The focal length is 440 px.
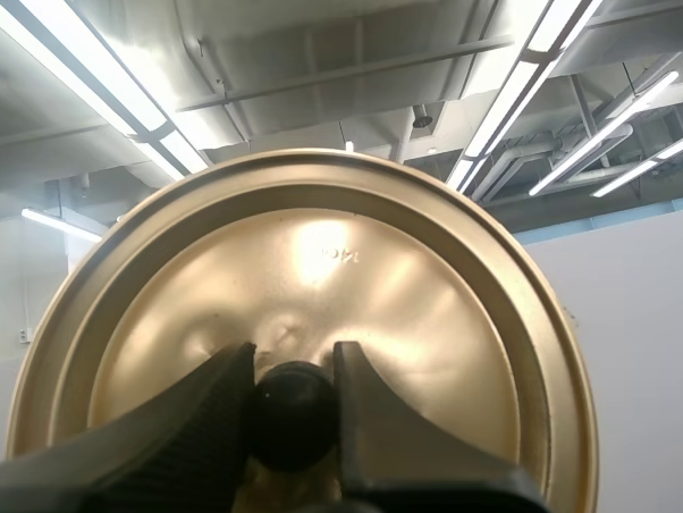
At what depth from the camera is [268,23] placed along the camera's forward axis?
1758 mm

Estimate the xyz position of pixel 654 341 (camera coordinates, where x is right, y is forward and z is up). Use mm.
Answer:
(338, 473, -91)

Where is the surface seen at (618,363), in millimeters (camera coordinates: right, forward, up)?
(298, 471, -115)

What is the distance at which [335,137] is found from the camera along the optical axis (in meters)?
3.079

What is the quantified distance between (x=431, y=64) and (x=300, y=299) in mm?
2313

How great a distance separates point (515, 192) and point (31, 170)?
4448 mm

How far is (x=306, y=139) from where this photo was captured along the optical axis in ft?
9.747

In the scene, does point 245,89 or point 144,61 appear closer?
point 144,61

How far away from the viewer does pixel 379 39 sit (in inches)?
76.85

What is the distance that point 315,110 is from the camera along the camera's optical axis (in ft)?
7.888

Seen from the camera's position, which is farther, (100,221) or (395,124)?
(100,221)

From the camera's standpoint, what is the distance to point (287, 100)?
226.0 centimetres

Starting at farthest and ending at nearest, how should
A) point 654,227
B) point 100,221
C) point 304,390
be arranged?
point 100,221 > point 654,227 > point 304,390

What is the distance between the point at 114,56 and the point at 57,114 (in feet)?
2.316

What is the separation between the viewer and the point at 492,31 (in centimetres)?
204.2

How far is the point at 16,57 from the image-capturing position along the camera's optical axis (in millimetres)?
1681

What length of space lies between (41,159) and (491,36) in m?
2.422
